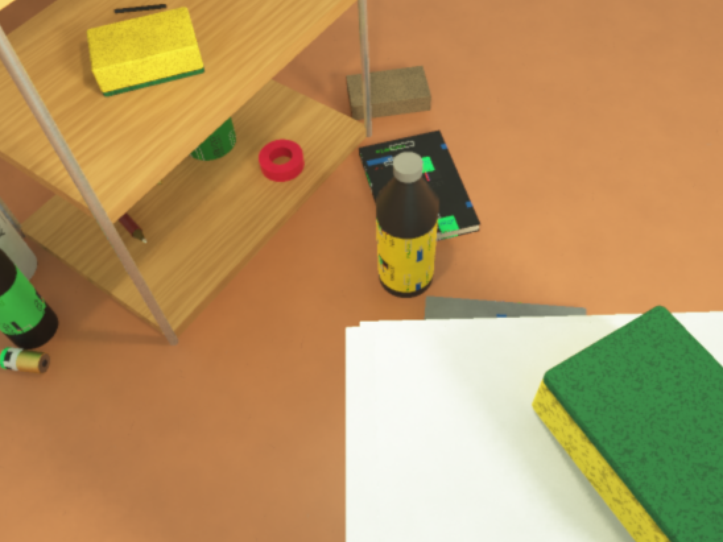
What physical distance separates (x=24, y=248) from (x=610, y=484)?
794 mm

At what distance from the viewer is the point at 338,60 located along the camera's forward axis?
3.641ft

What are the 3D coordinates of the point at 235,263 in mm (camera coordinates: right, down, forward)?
(-160, -10, 884)

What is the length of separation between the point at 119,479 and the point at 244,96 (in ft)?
1.427

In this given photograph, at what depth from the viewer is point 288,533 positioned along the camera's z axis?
71.9cm

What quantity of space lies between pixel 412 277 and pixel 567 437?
1.654ft

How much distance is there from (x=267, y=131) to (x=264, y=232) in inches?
7.19

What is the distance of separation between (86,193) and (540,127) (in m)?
0.661

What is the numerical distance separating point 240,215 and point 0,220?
11.39 inches

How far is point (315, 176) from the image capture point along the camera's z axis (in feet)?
3.138

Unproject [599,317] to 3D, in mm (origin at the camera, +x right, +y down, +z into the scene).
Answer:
(128, 25, 379)

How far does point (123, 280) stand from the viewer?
877 millimetres

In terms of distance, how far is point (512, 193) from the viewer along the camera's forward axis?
0.948m

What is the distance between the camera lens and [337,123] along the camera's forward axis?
3.311 ft

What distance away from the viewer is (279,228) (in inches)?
36.60

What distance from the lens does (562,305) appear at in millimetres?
851

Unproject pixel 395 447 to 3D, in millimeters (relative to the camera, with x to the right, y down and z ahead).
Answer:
(17, 87, 345)

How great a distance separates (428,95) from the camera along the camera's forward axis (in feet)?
3.331
